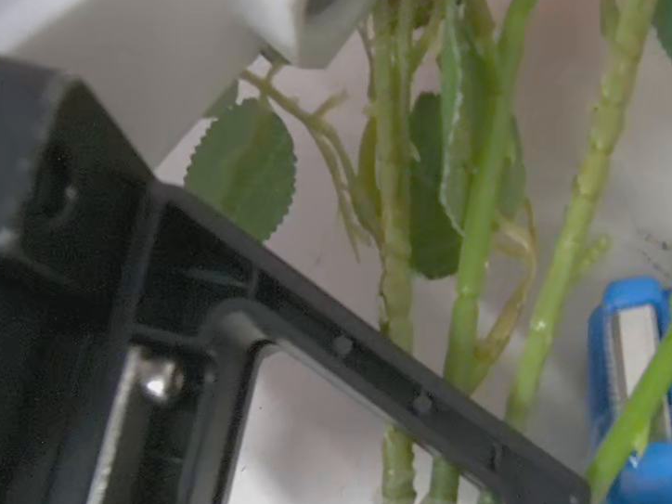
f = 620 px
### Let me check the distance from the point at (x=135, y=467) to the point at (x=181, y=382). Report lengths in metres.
About 0.013 m.

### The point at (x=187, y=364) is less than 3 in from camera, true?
No.

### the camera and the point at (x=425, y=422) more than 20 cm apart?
No.

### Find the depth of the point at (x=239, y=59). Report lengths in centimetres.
About 12.7 cm.

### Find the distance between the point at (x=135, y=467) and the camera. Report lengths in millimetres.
About 90 mm.

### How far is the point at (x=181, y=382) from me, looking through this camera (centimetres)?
About 9.6 cm.

